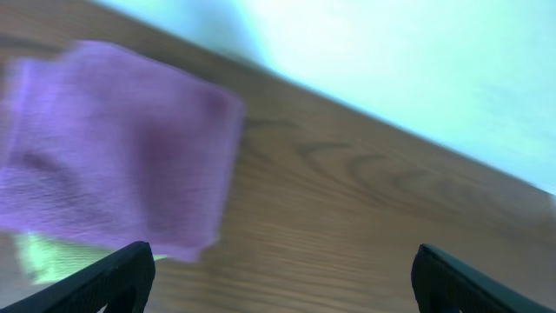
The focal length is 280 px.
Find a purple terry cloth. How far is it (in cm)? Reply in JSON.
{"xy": [116, 172], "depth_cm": 19.4}
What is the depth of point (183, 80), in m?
0.213
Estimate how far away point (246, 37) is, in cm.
38.9
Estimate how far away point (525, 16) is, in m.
0.338
